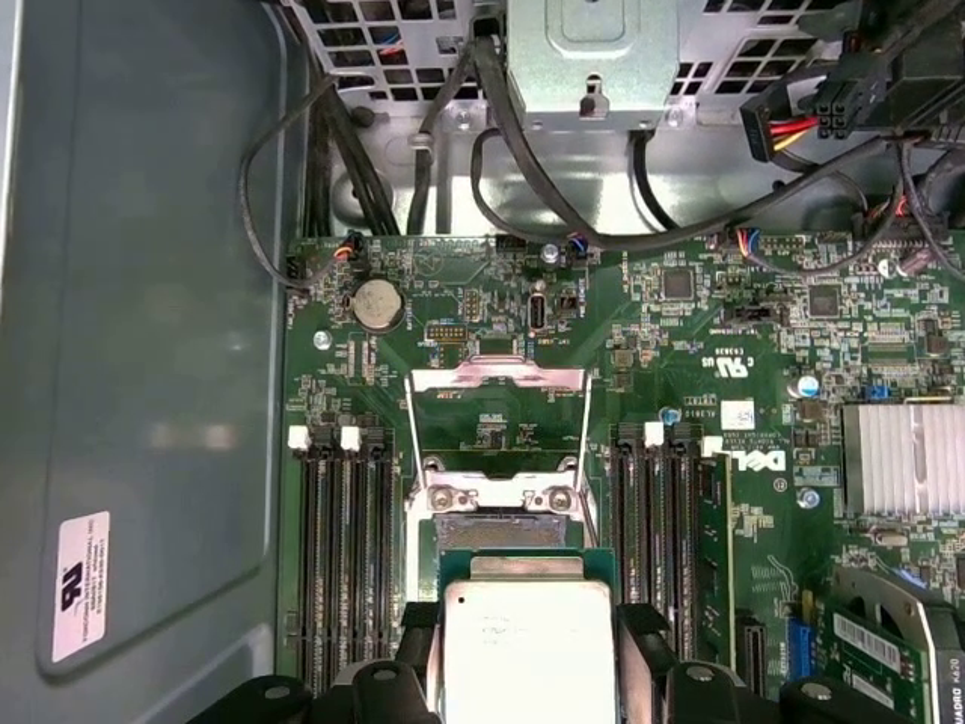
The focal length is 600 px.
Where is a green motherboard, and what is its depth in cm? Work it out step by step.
Position in the image: (712, 368)
Endpoints: (282, 464), (846, 468)
Span in pixels = sqrt((846 - 282)^2 + (468 - 464)^2) = 564 px
True span ≈ 22.6 cm
Distance from the camera = focal length * true span / span in pixels = 600 * 22.6 / 564 = 24.0 cm
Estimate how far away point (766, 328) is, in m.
0.24
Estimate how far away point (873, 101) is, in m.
0.16
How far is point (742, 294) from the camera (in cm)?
24.2
